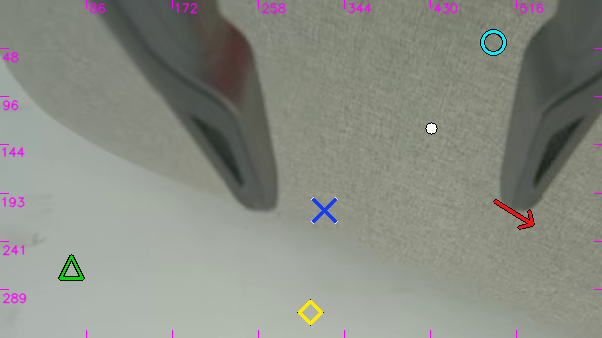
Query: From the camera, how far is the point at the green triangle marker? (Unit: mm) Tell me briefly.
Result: Around 555 millimetres.
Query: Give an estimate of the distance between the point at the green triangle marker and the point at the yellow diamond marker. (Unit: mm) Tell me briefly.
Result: That's roughly 224 millimetres.
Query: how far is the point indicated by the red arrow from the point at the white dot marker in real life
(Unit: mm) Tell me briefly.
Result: Approximately 83 millimetres.
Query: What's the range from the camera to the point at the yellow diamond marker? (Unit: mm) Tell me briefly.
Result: Depth: 540 millimetres.
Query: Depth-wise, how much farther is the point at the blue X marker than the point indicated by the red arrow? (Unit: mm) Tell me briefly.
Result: Estimated 83 millimetres.
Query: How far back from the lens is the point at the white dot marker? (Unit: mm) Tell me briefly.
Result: That's 291 millimetres.
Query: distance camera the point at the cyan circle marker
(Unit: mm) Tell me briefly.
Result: The point at the cyan circle marker sits about 243 millimetres away.
